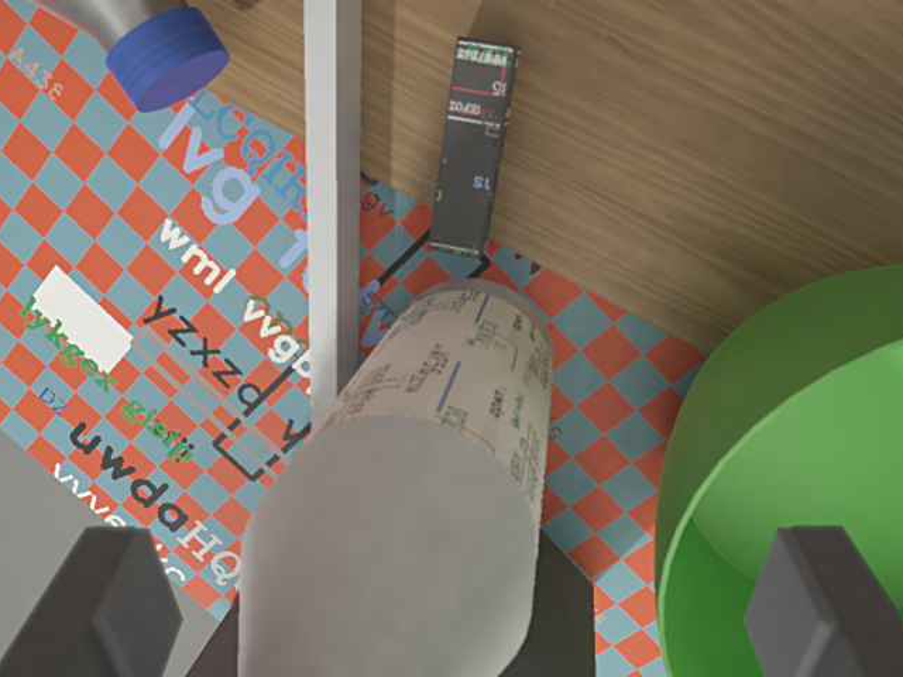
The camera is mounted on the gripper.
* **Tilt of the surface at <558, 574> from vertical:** 0°
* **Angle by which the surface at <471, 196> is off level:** 0°
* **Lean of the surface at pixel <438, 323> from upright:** 0°
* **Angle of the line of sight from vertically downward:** 23°
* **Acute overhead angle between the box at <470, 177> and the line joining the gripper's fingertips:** 81°
